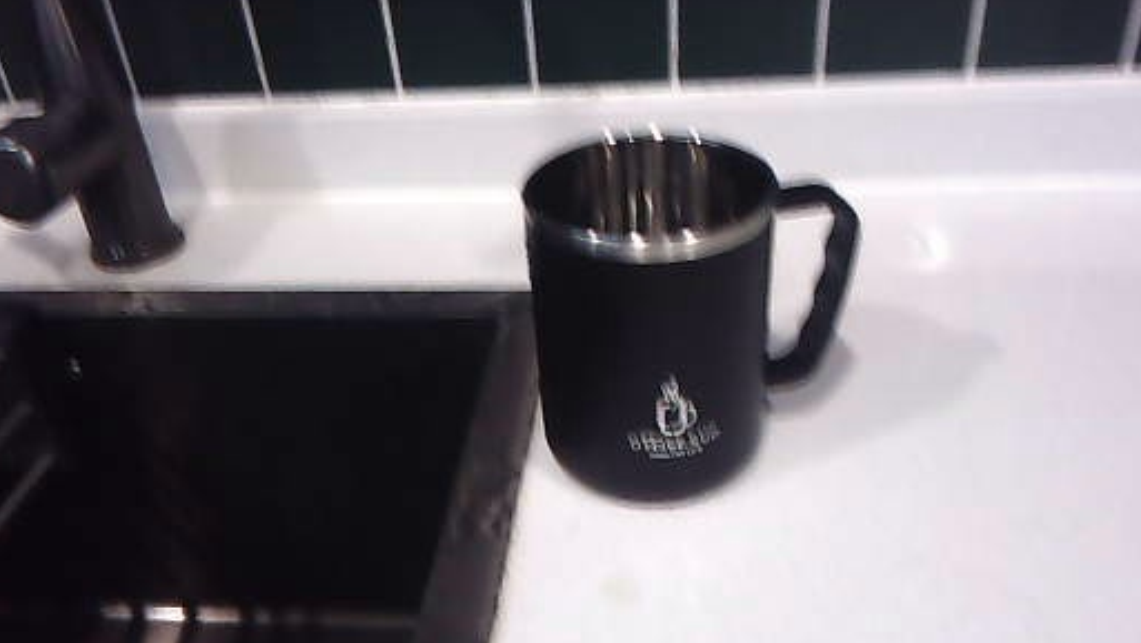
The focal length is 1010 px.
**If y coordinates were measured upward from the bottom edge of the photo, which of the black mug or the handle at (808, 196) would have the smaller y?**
the black mug

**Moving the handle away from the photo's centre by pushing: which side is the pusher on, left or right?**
left

